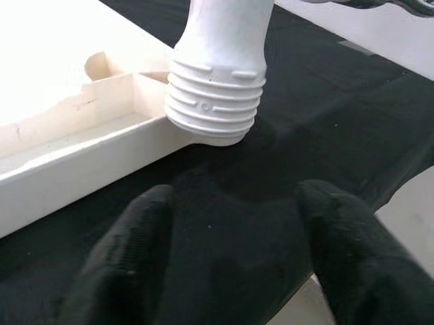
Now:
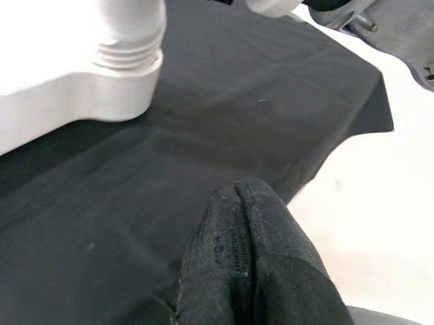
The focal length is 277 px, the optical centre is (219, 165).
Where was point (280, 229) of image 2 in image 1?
on the gripper
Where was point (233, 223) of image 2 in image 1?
on the gripper
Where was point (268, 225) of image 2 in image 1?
on the gripper
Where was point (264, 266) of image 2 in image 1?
on the gripper
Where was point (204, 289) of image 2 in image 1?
on the gripper
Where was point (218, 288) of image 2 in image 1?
on the gripper
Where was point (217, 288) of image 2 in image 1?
on the gripper
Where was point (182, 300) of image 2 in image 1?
on the gripper
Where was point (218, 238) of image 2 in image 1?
on the gripper
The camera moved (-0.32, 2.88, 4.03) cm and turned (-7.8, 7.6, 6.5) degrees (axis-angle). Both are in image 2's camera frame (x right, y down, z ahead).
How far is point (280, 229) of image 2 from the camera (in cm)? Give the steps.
Match in image 1: it moves with the camera, so can't triangulate
Depth by eye ≈ 6.0 cm
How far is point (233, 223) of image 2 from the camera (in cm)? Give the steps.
Match in image 1: it moves with the camera, so can't triangulate
Depth by eye ≈ 6.4 cm
